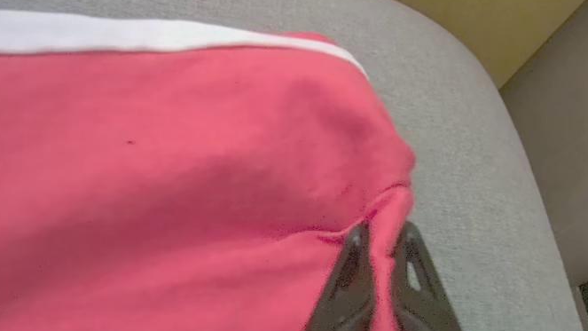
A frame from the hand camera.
Question: Relative to the camera, is the grey woven seat cushion seen at (x=483, y=201) nearer than the surface at (x=186, y=264)? Answer yes or no.
Answer: no

Question: Assess if the surface at (x=152, y=193) is at a larger distance from the camera than the surface at (x=135, y=60). Answer yes or no.
Answer: no

Question: Compute the norm of the vector from the surface at (x=243, y=185) to the grey woven seat cushion seen at (x=483, y=201).
Answer: 14.1 centimetres

Question: Check which of the surface at (x=378, y=57) and the surface at (x=243, y=185) is farther from the camera.
Answer: the surface at (x=378, y=57)

Question: How much distance separates the camera from the surface at (x=137, y=72)?
Answer: 17.9 centimetres

Question: What depth does the camera see the surface at (x=137, y=106) at?
Answer: 16.8 centimetres

Question: Measure how far the surface at (x=378, y=57) and the surface at (x=152, y=193) are from each other.
Answer: 17.6 centimetres

